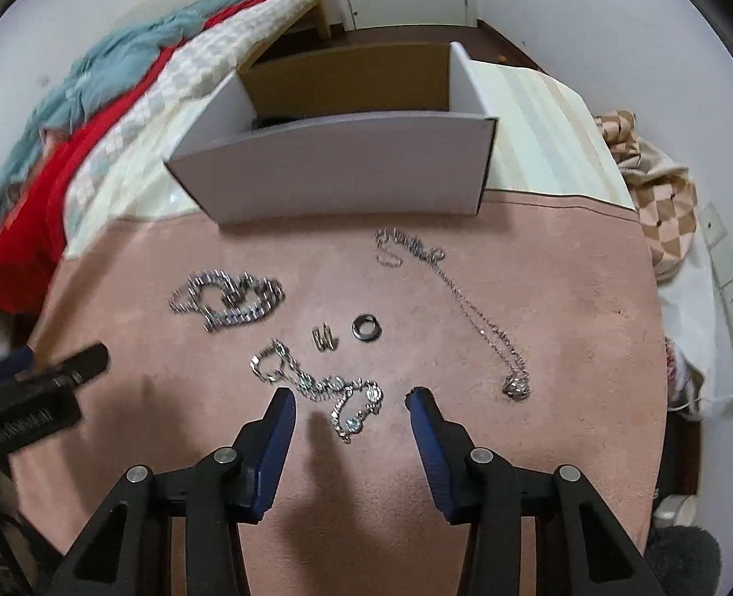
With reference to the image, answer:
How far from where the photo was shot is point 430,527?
111mm

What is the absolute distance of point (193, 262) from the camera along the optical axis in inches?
7.68

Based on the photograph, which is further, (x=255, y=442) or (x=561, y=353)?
(x=561, y=353)

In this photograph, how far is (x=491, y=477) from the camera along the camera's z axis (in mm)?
62

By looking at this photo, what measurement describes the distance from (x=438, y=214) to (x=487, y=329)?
0.08 meters

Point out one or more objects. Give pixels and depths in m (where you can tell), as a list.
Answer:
- thin pendant necklace (475, 318)
- dark ring (366, 326)
- small gold clip (323, 336): 0.158 m
- white open cardboard box (335, 171): 0.157 m
- heavy silver curb chain (230, 300)

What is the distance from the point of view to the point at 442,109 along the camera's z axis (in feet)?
0.72

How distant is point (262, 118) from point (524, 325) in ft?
0.81

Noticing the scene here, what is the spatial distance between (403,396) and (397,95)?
0.744 ft

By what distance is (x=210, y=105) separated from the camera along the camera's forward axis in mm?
172

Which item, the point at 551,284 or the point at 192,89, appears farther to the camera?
the point at 192,89

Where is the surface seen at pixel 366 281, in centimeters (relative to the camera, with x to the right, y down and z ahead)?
(0.0, -0.9, 16.8)

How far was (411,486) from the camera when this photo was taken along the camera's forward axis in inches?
4.76

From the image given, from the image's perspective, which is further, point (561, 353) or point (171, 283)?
point (171, 283)

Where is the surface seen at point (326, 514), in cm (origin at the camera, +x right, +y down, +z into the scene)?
(-1.8, 10.3, 11.9)

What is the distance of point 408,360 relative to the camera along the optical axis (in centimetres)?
14.7

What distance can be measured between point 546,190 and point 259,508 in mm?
232

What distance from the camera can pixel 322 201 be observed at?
0.594ft
